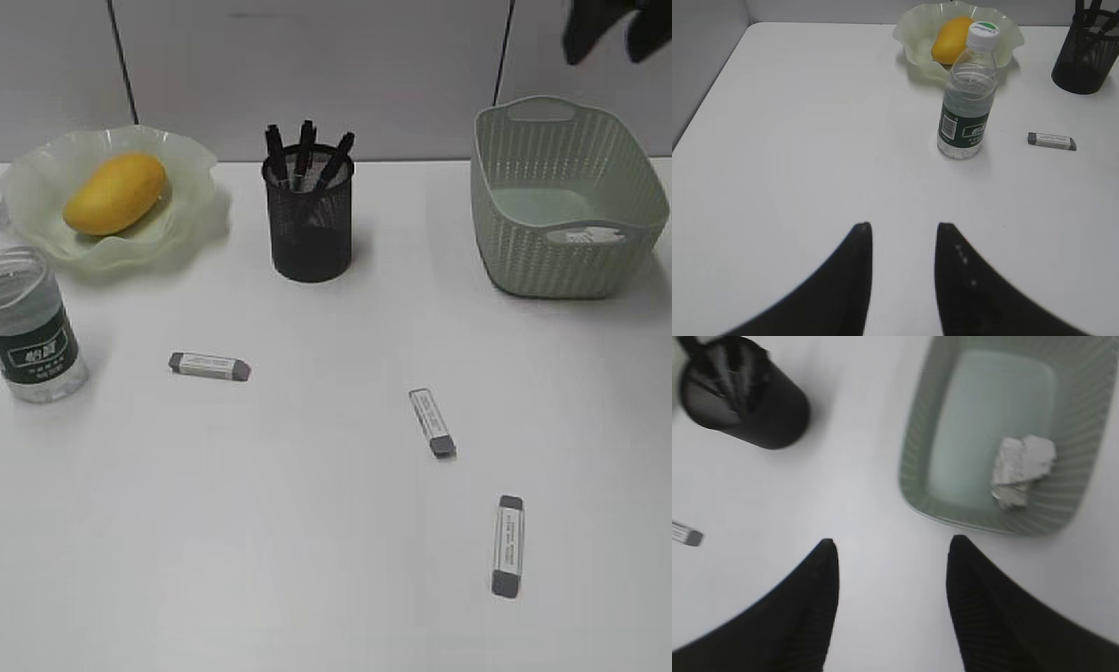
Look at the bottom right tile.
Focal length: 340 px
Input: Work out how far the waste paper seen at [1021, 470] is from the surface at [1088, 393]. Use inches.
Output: 3.6in.
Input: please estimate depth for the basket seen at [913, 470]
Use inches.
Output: 13.4in.
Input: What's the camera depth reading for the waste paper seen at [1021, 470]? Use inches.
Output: 12.2in.
